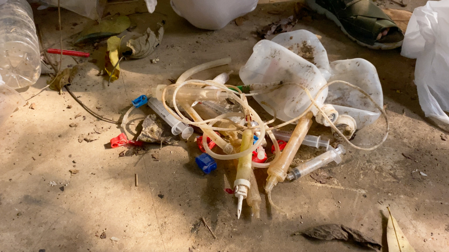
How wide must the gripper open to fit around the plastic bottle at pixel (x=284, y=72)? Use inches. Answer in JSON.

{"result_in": 3.8}

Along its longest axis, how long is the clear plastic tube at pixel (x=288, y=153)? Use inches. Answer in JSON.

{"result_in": 4.8}

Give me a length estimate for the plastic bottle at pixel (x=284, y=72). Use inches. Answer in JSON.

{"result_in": 6.5}

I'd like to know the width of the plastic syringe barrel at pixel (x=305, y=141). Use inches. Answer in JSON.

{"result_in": 0.5}

